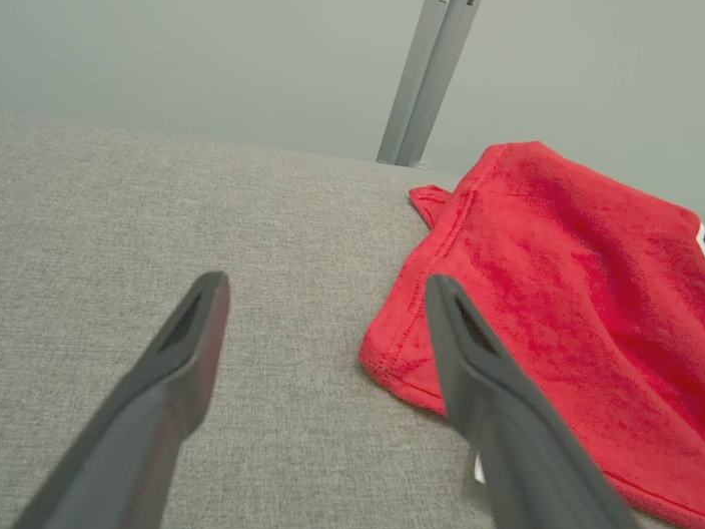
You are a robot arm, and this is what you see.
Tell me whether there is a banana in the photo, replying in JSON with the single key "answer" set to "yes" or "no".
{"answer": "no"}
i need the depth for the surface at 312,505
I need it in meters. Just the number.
0.166
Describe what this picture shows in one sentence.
A red piece of soft cloth lies on a grey fabric-like surface in front of two dark gripper fingers, with a pale wall and a metal post behind.
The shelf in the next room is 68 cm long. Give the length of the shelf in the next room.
68 cm
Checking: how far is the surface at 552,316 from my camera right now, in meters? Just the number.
0.242
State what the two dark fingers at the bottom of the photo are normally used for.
They are normally used for gripping and picking up objects.
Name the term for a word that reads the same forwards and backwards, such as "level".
Such a word is called a palindrome.
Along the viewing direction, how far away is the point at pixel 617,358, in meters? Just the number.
0.226
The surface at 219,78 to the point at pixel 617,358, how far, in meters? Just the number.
0.571
